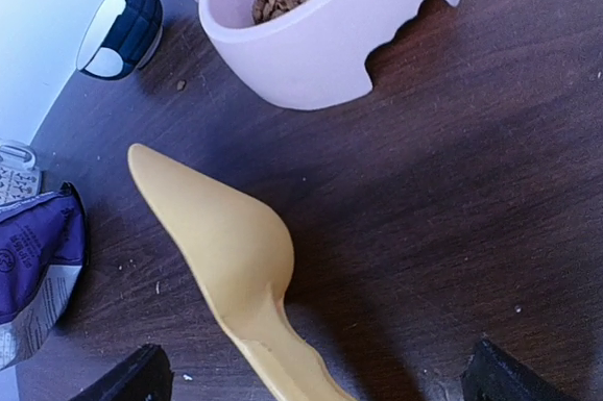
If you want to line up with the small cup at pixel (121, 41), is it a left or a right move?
Left.
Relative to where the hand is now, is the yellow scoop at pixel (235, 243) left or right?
Left.
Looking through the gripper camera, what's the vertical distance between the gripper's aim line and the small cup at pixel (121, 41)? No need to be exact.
Up 9 cm.
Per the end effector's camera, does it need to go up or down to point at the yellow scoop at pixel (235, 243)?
Up.
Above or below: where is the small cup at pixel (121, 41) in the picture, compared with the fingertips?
Above.
